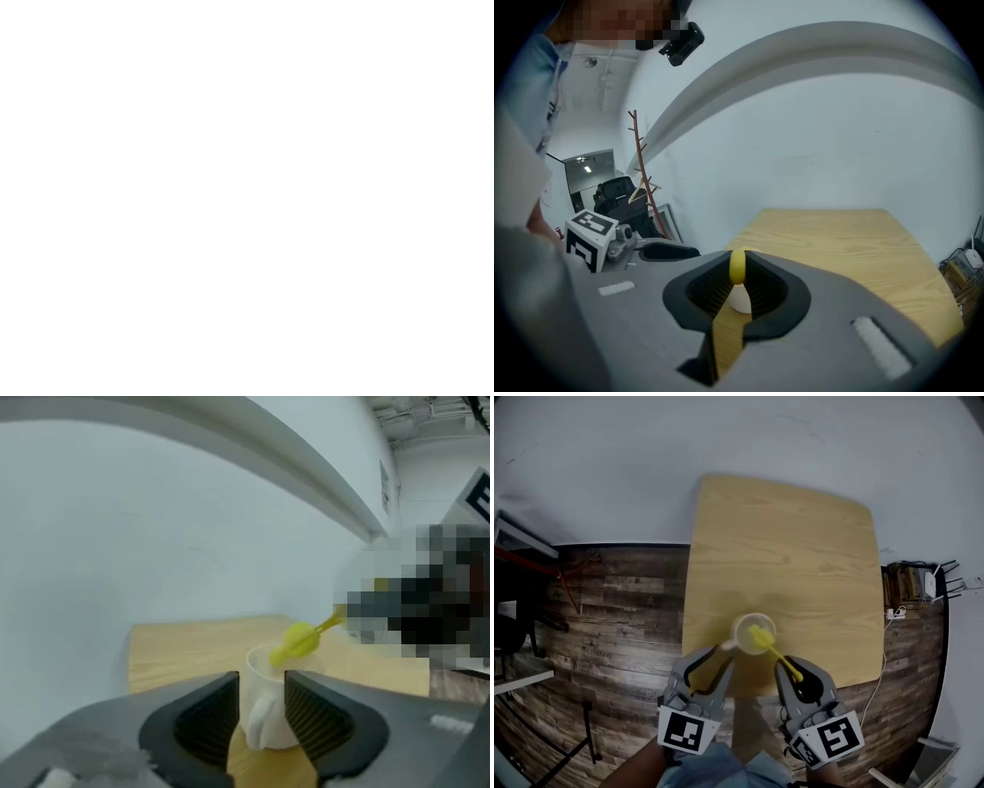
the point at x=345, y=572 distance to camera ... 114 centimetres.
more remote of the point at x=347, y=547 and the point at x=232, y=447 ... The point at x=347, y=547.
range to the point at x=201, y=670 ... 28 centimetres.
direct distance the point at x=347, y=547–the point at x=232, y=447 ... 104 centimetres.
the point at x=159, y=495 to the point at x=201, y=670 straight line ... 48 centimetres.
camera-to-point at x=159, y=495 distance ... 43 centimetres.
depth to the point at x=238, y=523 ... 59 centimetres.
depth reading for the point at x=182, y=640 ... 40 centimetres.
